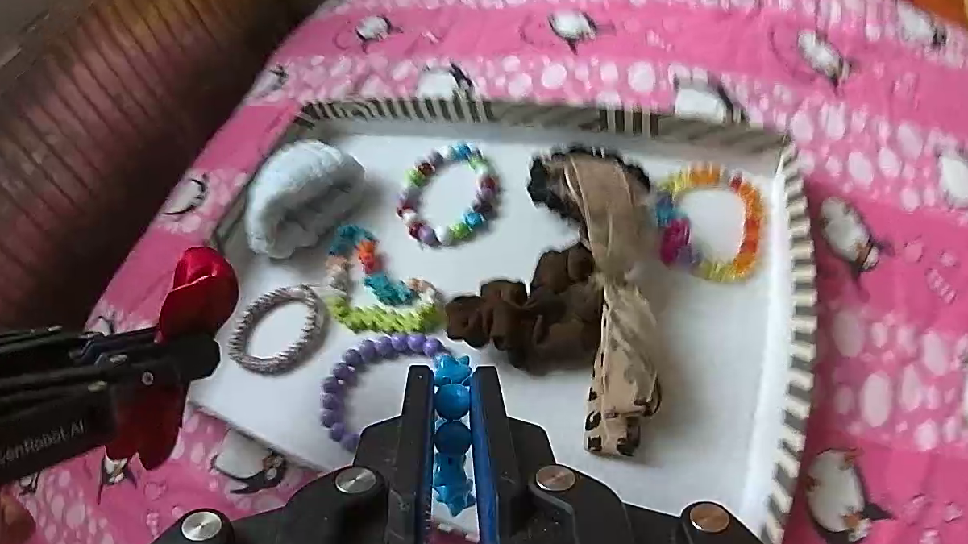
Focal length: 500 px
**Is the brown scrunchie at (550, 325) narrow enough for the fingers, given they open to 19 mm?
a. Yes
b. No**
b. No

**For the sheer beige organza bow at (621, 398) to reach the location of the brown scrunchie at (550, 325), what distances along the camera's left/right, up/down and forward/back are needed?
a. left by 21 mm, up by 24 mm, forward by 38 mm
b. right by 21 mm, down by 24 mm, forward by 38 mm
c. left by 21 mm, down by 24 mm, forward by 38 mm
d. right by 21 mm, up by 24 mm, forward by 38 mm**
a. left by 21 mm, up by 24 mm, forward by 38 mm

